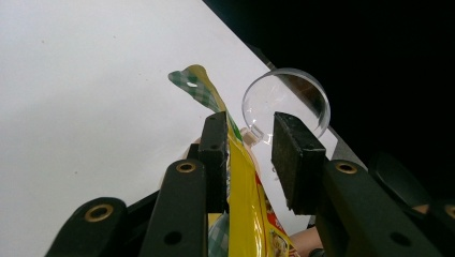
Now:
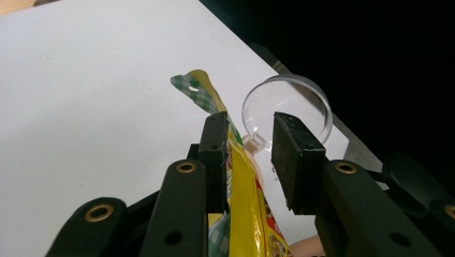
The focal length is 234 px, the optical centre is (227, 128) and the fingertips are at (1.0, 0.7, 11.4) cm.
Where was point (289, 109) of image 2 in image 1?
[288, 104]
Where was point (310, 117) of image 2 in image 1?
[309, 110]
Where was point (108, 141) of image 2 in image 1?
[104, 130]
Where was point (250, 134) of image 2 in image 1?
[248, 126]
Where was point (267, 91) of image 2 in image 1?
[267, 84]
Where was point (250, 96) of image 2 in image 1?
[251, 89]
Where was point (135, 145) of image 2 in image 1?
[132, 134]
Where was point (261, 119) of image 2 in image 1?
[260, 112]
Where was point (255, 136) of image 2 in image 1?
[254, 128]
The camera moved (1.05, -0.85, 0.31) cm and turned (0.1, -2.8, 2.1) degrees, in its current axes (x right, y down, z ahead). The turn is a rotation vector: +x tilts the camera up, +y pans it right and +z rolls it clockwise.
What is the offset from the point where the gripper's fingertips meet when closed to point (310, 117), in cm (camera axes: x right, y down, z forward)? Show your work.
In image 1: (309, 110)
Lens distortion: small
With the camera's turn undone = (309, 110) rotated by (-0.1, 2.8, -2.1) degrees = (321, 107)
Shift in x = 321 - 310 = 11 px
Pixels from centre = 321 - 227 = 94 px
Depth = (focal length · move right - pixels from centre · move ahead) / shift = (234 · 1.05 - 94 · 0.31) / 11 = (245.7 - 29.14) / 11 = 216.56 / 11 = 19.7 cm
Right of the camera = (x - centre x) · depth / focal length = (310 - 227) · 19.7 / 234 = 7.0 cm
Down from the camera = (y - centre y) · depth / focal length = (117 - 128) · 19.7 / 234 = -0.9 cm
Offset = (right, down, depth) - fingertips = (7.0, -0.9, 19.7) - (1.0, 0.7, 11.4) = (6.0, -1.6, 8.3) cm
Between the fingers? no
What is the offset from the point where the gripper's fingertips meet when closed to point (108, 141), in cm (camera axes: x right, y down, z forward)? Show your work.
In image 1: (104, 130)
Lens distortion: small
With the camera's turn undone = (104, 130) rotated by (-0.1, 2.8, -2.1) degrees = (118, 135)
Shift in x = 118 - 108 = 10 px
Pixels from centre = 118 - 227 = -109 px
Depth = (focal length · move right - pixels from centre · move ahead) / shift = (234 · 1.05 - (-109) · 0.31) / 10 = (245.7 - (-33.79)) / 10 = 279.49 / 10 = 27.9 cm
Right of the camera = (x - centre x) · depth / focal length = (108 - 227) · 27.9 / 234 = -14.2 cm
Down from the camera = (y - centre y) · depth / focal length = (141 - 128) · 27.9 / 234 = 1.6 cm
Offset = (right, down, depth) - fingertips = (-14.2, 1.6, 27.9) - (1.0, 0.7, 11.4) = (-15.2, 0.9, 16.5) cm
Between the fingers? no
